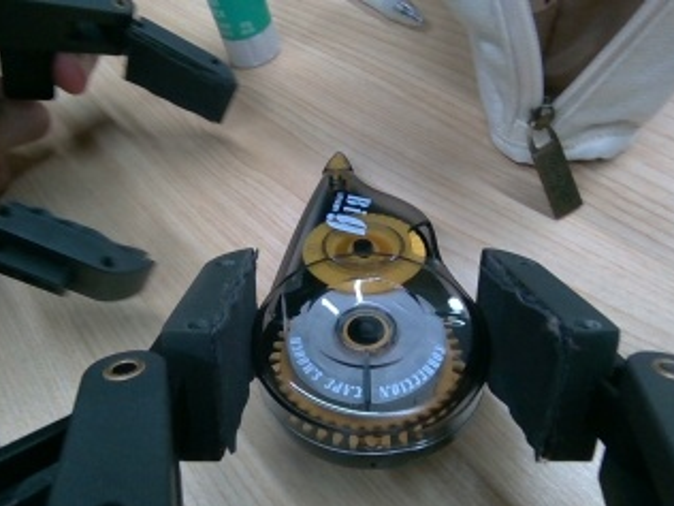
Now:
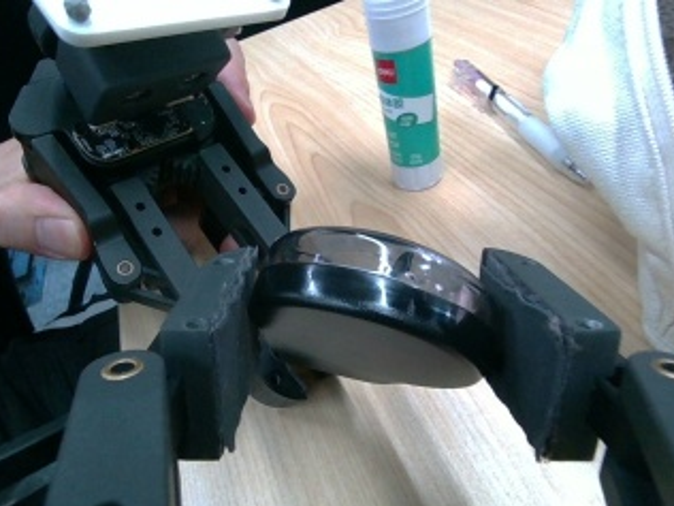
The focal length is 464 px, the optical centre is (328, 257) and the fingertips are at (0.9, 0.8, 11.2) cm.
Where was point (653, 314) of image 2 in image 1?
[498, 118]
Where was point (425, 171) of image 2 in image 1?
[261, 43]
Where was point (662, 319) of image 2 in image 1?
[505, 118]
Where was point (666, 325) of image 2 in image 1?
[510, 123]
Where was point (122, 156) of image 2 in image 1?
out of view
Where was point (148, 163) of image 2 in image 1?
out of view
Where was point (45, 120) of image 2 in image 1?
out of view
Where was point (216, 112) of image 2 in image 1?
out of view
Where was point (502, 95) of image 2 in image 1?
out of view
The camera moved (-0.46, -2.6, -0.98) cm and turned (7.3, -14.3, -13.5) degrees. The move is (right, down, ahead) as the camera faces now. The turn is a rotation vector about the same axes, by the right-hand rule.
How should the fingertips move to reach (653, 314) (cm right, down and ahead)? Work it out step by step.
Same point in image 1: (498, 118)
Lens distortion: small
Without the rotation = (498, 118) rotated by (-7.3, 14.3, 13.5) degrees = (664, 228)
Disparity in y = 228 - 314 = -86 px
Pixels from centre = 228 - 257 = -29 px
Depth = (focal length * move down - pixels from centre * move ahead) / disparity = (464 * (-2.6) - (-29) * (-0.98)) / (-86) = (-1206.4 - 28.42) / (-86) = -1234.82 / (-86) = 14.4 cm
Right of the camera = (x - centre x) * depth / focal length = (653 - 328) * 14.4 / 464 = 10.1 cm
Down from the camera = (y - centre y) * depth / focal length = (314 - 257) * 14.4 / 464 = 1.8 cm
From the fingertips = (right, down, depth) - fingertips = (10.1, 1.8, 14.4) - (0.9, 0.8, 11.2) = (9.2, 1.0, 3.2) cm
Would closing now pinch that exact spot? no
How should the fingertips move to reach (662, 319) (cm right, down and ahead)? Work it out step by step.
Same point in image 1: (505, 118)
Lens distortion: small
Without the rotation = (505, 118) rotated by (-7.3, 14.3, 13.5) degrees = (673, 229)
Disparity in y = 229 - 319 = -90 px
Pixels from centre = 229 - 257 = -28 px
Depth = (focal length * move down - pixels from centre * move ahead) / disparity = (464 * (-2.6) - (-28) * (-0.98)) / (-90) = (-1206.4 - 27.44) / (-90) = -1233.84 / (-90) = 13.7 cm
Right of the camera = (x - centre x) * depth / focal length = (662 - 328) * 13.7 / 464 = 9.9 cm
Down from the camera = (y - centre y) * depth / focal length = (319 - 257) * 13.7 / 464 = 1.8 cm
From the fingertips = (right, down, depth) - fingertips = (9.9, 1.8, 13.7) - (0.9, 0.8, 11.2) = (9.0, 1.0, 2.5) cm
Would closing now pinch that exact spot? no
